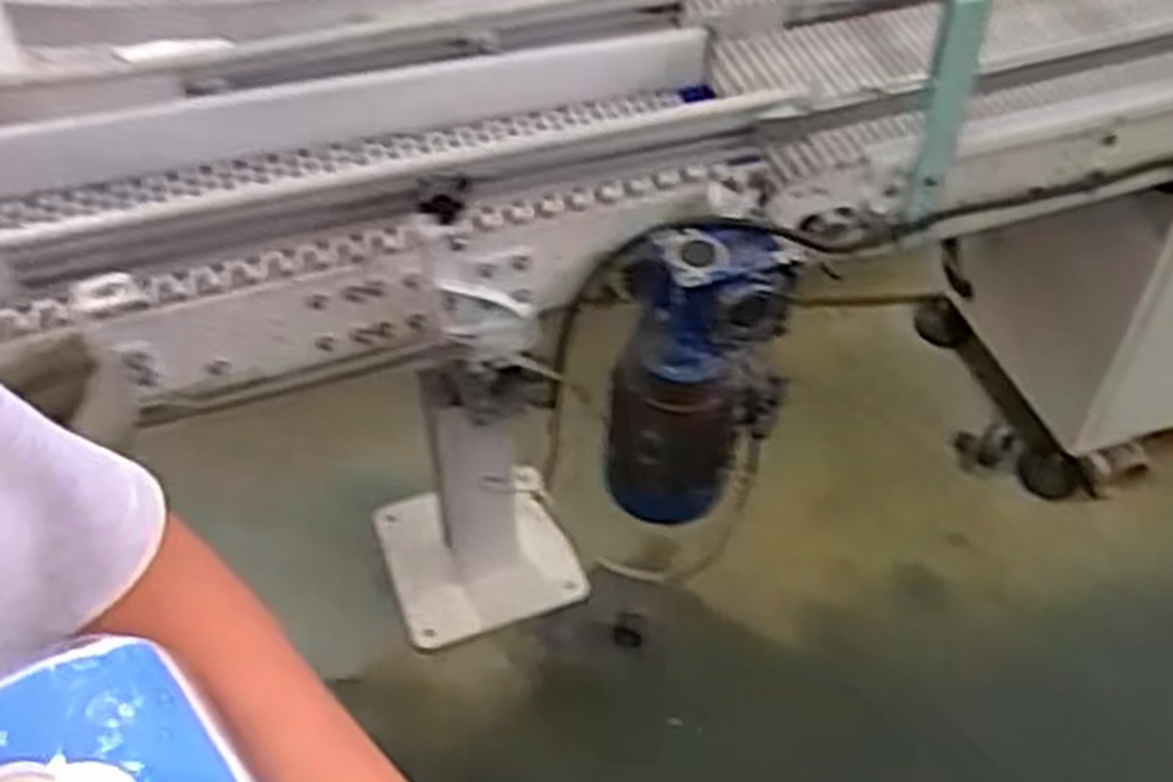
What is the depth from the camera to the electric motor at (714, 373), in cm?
116.6
